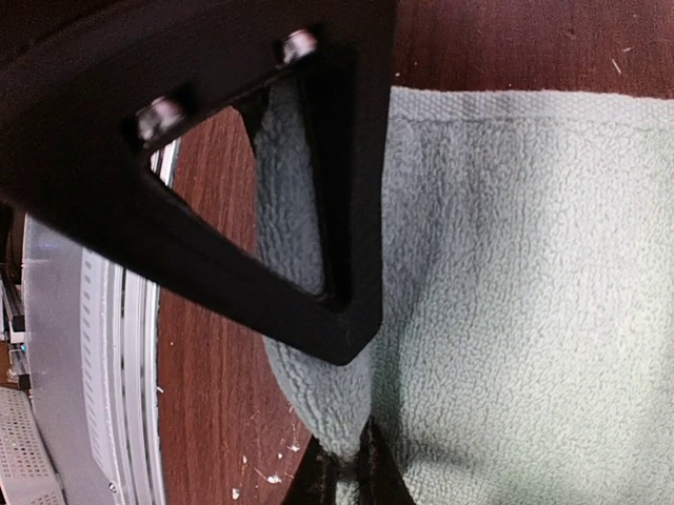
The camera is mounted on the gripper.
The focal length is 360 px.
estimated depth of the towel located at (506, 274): 75 millimeters
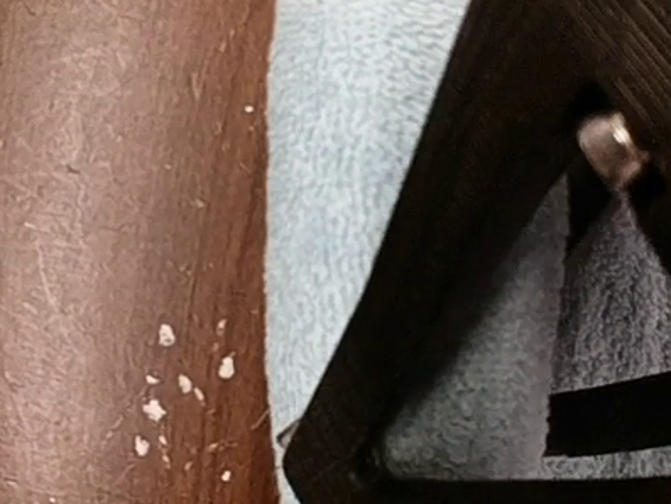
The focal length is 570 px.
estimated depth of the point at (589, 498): 48 millimeters
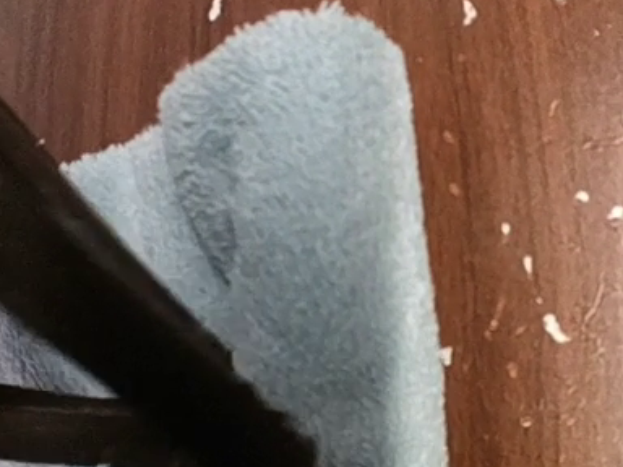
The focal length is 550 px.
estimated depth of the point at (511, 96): 102 millimeters
